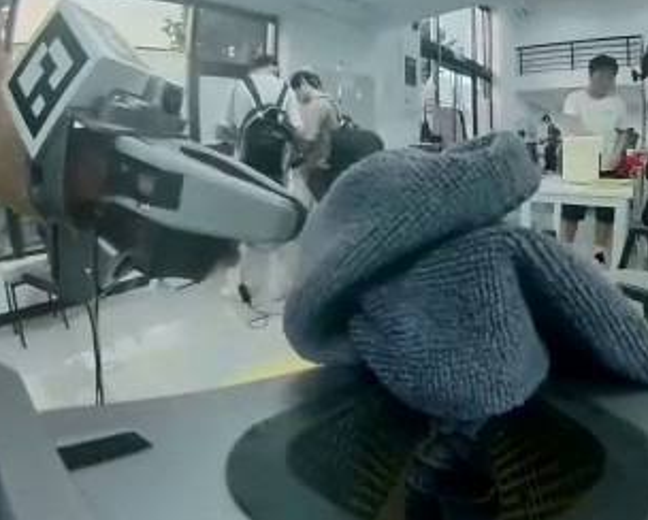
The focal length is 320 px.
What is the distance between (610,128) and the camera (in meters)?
1.408

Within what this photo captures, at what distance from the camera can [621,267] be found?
1019 mm

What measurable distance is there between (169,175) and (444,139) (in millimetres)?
5273

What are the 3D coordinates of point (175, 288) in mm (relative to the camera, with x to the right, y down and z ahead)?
(-1296, 271, 3008)

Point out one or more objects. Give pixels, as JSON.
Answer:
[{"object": "cloth", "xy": [452, 267]}]

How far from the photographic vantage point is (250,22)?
3.116 metres

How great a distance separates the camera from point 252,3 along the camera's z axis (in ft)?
9.487

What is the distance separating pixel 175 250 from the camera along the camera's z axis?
0.705ft

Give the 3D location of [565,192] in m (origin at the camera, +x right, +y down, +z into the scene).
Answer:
(1.146, -0.293, 1.238)

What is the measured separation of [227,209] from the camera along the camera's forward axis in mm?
177

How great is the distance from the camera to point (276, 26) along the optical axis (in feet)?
10.336

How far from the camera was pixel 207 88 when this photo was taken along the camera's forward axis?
3206mm
